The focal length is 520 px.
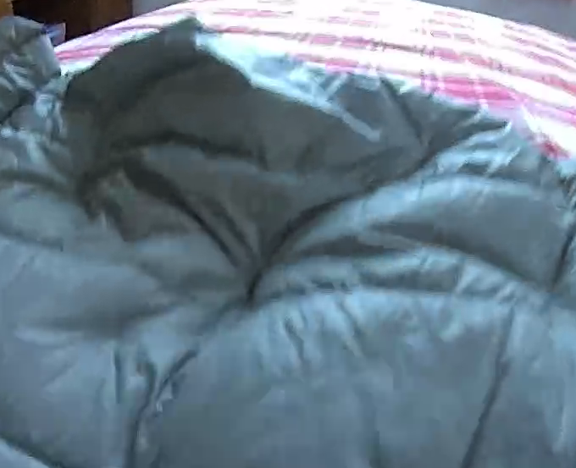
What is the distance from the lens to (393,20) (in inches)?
34.14

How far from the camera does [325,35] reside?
675mm

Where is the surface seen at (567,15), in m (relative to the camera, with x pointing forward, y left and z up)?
(1.788, -1.096, 0.961)

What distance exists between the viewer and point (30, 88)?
28.0 cm

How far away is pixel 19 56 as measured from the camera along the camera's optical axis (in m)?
0.280

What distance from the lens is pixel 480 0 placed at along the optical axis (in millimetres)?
1900

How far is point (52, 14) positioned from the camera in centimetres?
189.1

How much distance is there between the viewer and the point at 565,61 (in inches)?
32.10

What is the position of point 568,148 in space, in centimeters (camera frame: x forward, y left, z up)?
(40.2, -23.9, 8.4)

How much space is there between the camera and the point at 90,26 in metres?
2.005

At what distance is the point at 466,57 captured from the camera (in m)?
0.651
